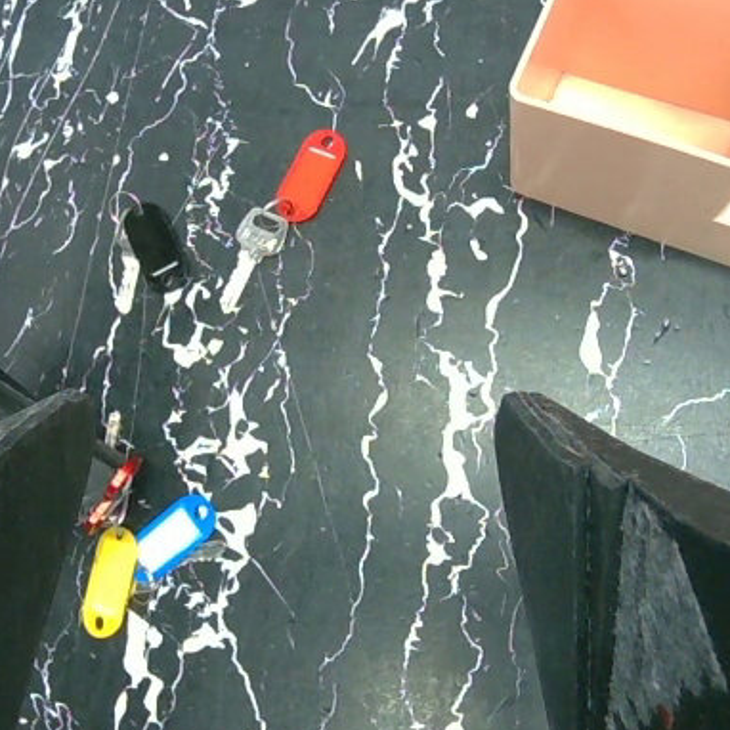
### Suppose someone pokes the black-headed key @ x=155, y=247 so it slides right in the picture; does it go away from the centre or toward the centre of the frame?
Toward the centre

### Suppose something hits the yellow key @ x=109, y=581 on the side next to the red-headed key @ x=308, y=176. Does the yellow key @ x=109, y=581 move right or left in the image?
Left

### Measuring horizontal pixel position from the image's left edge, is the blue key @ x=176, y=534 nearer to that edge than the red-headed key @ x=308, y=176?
Yes

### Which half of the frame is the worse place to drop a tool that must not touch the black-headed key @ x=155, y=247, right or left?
Left

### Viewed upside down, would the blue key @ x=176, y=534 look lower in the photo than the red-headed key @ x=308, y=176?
No

